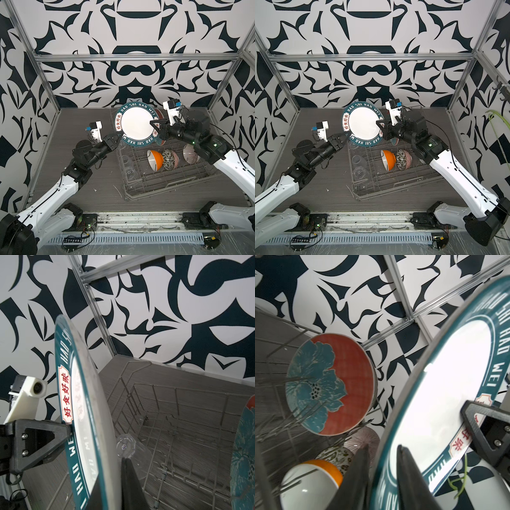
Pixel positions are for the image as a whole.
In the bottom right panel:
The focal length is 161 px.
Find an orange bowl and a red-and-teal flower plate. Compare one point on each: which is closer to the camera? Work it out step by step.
Orange bowl: at (307, 487), depth ≈ 28.9 cm
Red-and-teal flower plate: at (330, 385), depth ≈ 37.7 cm
Comparison: 28.9 < 37.7
Closer to the camera: orange bowl
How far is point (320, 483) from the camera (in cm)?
28.6
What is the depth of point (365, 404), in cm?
35.2
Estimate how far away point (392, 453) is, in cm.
11.3
